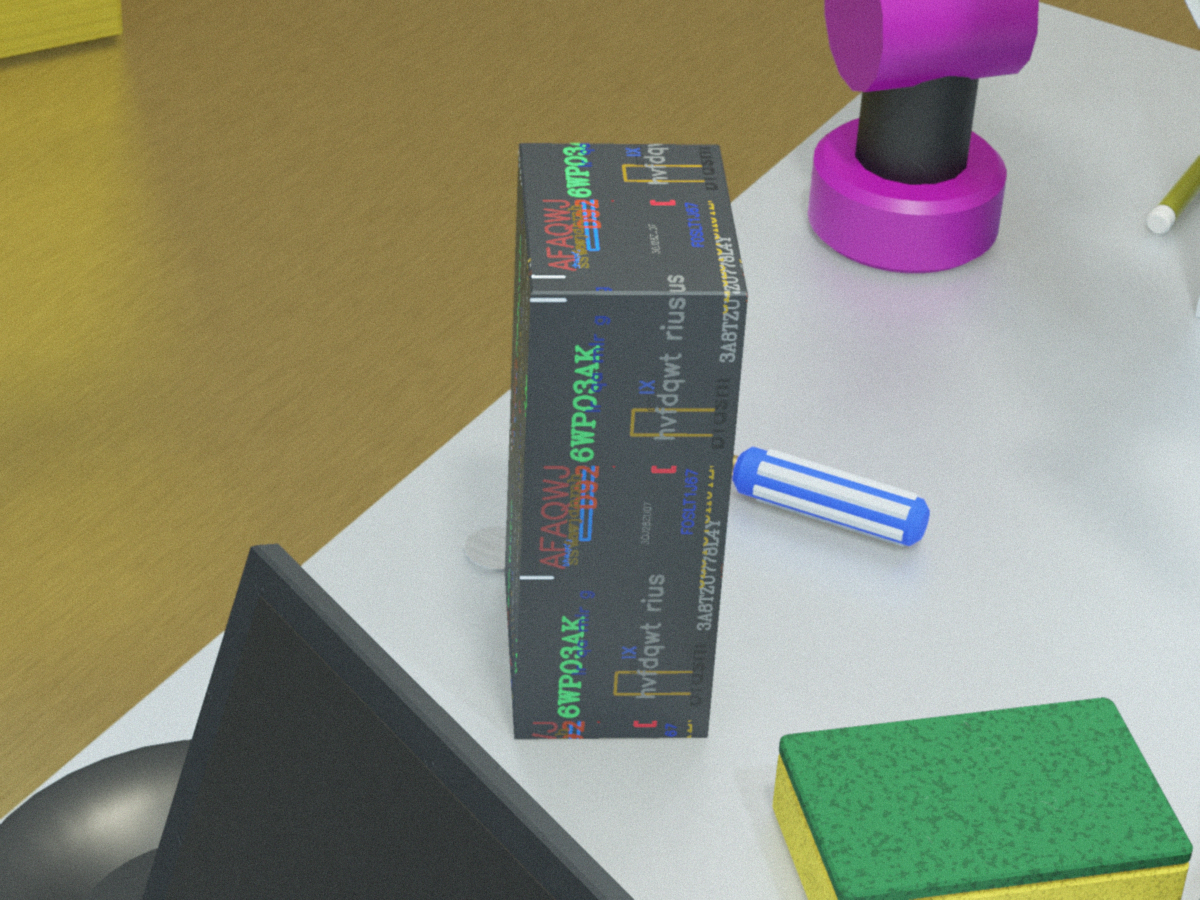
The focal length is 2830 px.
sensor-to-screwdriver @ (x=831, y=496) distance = 102.6 centimetres.
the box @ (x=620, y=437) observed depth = 86.4 centimetres.
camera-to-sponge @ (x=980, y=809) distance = 87.3 centimetres.
